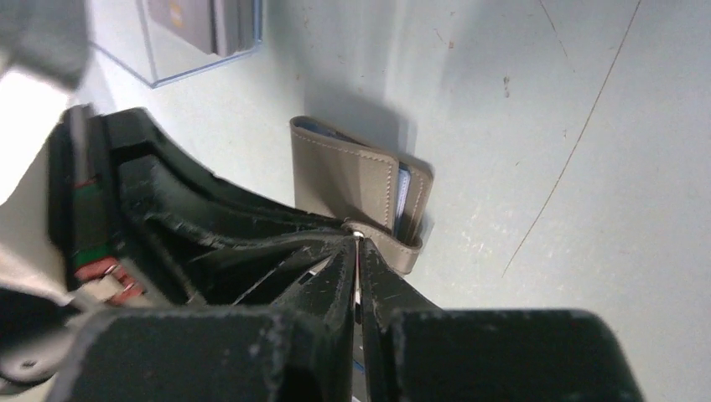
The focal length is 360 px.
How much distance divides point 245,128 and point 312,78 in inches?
3.12

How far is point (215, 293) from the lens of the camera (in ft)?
0.486

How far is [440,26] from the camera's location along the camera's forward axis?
13.7 cm

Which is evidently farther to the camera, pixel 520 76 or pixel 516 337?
pixel 520 76

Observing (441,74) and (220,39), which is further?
(220,39)

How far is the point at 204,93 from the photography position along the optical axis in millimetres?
253

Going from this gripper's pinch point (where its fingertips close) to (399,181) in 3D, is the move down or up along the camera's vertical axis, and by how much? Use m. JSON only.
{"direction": "up", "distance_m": 0.028}

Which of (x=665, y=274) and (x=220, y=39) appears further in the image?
(x=220, y=39)

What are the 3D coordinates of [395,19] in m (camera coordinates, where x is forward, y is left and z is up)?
(0.146, -0.015, 0.075)

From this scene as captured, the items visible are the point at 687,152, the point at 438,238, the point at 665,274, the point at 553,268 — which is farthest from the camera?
the point at 438,238

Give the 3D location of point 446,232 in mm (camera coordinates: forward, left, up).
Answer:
(186, -45, -15)

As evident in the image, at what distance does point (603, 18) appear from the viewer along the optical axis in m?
0.108

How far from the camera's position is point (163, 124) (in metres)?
0.313

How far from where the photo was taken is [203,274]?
0.459ft

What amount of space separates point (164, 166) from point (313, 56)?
9.5cm

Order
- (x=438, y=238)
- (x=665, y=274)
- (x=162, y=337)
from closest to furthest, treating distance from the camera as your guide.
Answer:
1. (x=162, y=337)
2. (x=665, y=274)
3. (x=438, y=238)

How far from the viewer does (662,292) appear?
0.451 feet

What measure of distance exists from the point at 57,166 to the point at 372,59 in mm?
122

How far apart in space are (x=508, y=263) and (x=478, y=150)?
59 millimetres

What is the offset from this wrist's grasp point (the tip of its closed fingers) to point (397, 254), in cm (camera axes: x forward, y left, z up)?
(4.7, -2.2, -1.1)

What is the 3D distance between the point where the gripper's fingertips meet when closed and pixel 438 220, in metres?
0.056

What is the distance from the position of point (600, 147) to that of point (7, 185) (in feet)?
0.532

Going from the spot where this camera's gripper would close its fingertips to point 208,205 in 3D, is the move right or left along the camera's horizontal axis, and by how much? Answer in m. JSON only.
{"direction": "left", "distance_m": 0.054}

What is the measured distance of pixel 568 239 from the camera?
15.0 cm

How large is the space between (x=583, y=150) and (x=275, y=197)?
19.8cm

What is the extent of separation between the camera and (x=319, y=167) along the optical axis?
7.73 inches

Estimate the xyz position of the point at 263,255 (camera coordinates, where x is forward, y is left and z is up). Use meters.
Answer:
(0.159, 0.042, -0.023)
